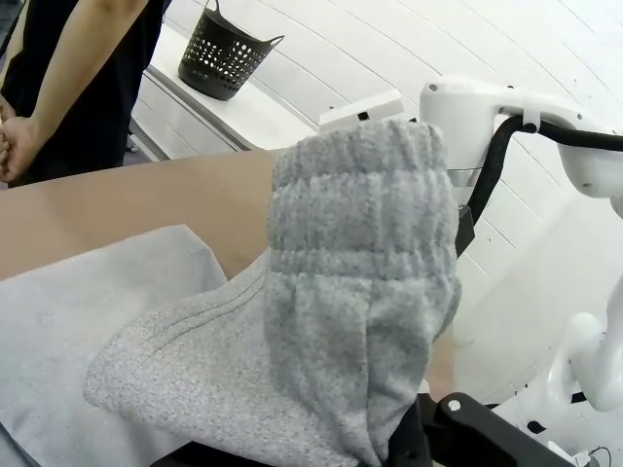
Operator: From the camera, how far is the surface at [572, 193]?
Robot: The camera is 1.33 m from the surface at [572, 193].
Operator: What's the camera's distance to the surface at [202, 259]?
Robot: The surface at [202, 259] sits about 0.40 m away.
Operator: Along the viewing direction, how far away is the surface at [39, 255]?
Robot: I'd estimate 0.25 m.
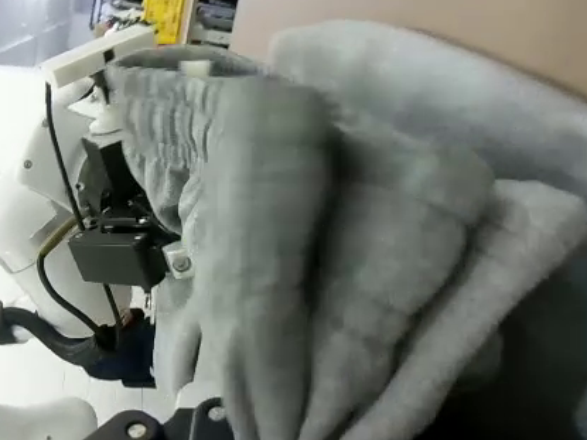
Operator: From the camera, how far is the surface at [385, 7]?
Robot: The camera is 0.23 m from the surface at [385, 7].
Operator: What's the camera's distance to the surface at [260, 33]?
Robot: The surface at [260, 33] sits about 0.51 m away.
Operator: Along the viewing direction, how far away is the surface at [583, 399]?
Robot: I'd estimate 0.10 m.
